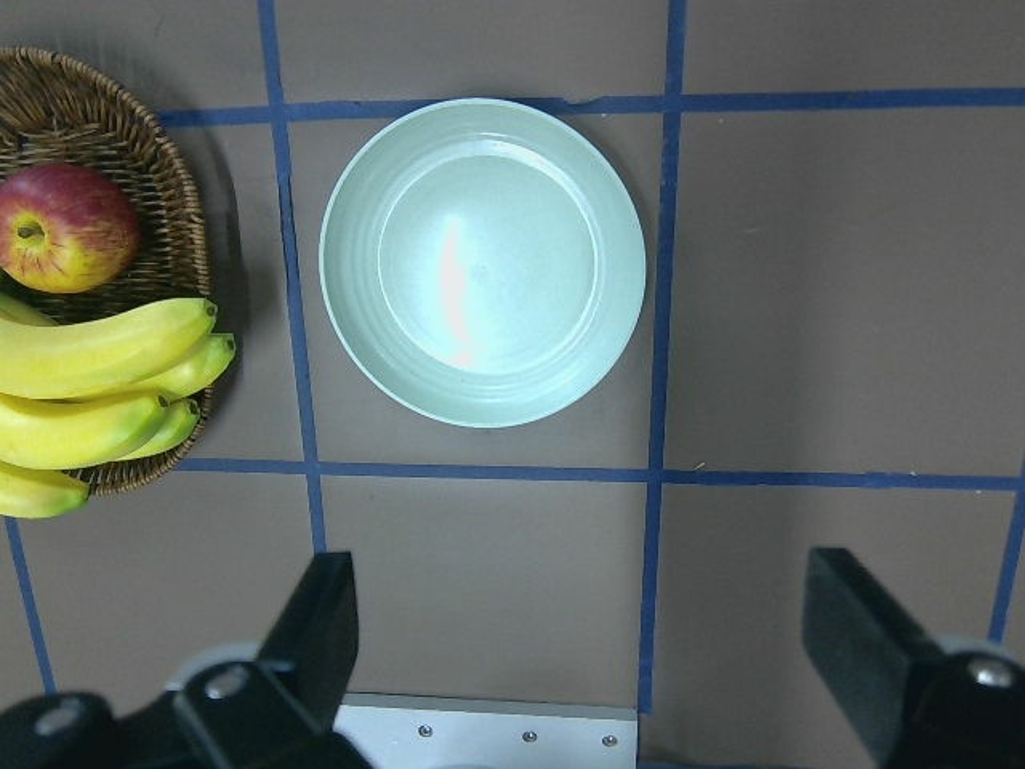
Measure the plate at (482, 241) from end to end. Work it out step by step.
Real span ≈ 19.8 cm
Edges: (482, 100), (482, 426)
Span in the image = 426 - 100 = 326 px
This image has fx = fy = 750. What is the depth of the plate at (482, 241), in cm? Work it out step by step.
Depth = focal length * real span / span in the image = 750 * 19.8 / 326 = 45.6 cm
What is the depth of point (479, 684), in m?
0.571
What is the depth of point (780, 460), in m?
0.495
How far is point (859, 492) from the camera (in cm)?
49.7
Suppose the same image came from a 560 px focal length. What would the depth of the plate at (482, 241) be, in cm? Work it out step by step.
Depth = focal length * real span / span in the image = 560 * 19.8 / 326 = 34.0 cm
